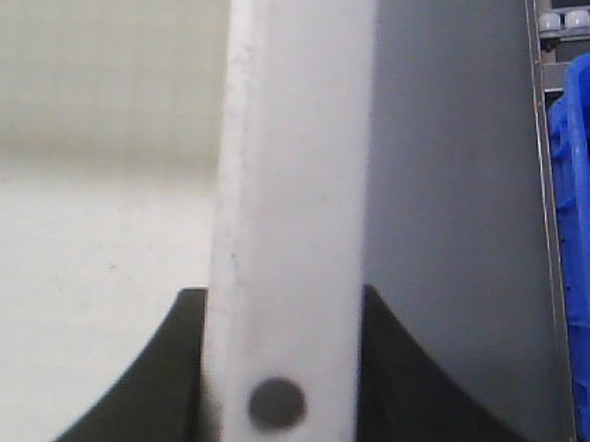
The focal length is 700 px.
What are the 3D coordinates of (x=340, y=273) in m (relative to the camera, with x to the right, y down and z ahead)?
(0.005, 0.005, 0.075)

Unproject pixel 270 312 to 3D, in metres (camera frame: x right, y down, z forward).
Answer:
(-0.003, 0.010, 0.076)

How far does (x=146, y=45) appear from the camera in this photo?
29.9cm

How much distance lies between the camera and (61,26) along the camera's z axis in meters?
0.303

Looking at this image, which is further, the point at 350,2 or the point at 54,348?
the point at 54,348

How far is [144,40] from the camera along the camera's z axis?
0.982 feet

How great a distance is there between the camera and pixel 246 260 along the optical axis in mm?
73

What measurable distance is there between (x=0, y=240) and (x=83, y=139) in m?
0.055

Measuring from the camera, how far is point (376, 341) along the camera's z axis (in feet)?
0.316

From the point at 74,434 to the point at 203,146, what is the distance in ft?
0.759

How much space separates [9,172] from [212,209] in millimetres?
89

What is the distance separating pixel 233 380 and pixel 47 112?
254 mm

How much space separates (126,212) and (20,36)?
95 mm

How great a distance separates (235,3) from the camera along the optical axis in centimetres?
7.6

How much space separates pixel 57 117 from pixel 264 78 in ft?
0.814

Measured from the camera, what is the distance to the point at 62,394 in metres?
0.293

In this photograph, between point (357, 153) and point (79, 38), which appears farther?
point (79, 38)

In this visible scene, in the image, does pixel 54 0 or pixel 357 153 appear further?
pixel 54 0

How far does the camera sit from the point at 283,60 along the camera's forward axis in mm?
74

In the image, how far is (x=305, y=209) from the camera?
0.245 ft

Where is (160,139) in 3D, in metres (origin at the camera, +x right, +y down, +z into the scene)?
(-0.058, -0.035, 0.298)
